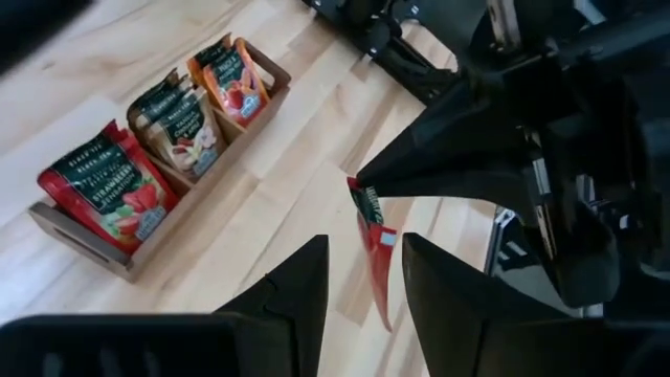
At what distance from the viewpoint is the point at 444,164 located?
157mm

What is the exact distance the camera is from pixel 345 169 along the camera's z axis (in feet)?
1.417

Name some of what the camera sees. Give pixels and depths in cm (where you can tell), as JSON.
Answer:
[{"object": "sachet", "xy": [375, 257]}, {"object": "wooden tray", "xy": [85, 236], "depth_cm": 22.4}]

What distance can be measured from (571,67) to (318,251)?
0.109 metres

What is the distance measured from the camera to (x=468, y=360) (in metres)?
0.065

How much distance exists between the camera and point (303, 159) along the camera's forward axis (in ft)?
1.337

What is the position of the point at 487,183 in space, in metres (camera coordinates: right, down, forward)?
(0.067, -0.004, 0.151)

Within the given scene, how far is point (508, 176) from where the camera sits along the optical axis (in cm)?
14.4

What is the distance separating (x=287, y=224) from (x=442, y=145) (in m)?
0.245

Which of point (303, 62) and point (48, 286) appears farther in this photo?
point (303, 62)

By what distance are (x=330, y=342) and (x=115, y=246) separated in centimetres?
21.2

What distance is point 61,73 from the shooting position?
317mm

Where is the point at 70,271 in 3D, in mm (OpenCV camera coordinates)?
(-209, 63, 264)

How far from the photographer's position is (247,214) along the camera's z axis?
0.349m

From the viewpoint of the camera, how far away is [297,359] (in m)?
0.062

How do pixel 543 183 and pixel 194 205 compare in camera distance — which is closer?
pixel 543 183

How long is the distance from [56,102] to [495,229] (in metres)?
0.563

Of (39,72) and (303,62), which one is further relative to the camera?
(303,62)
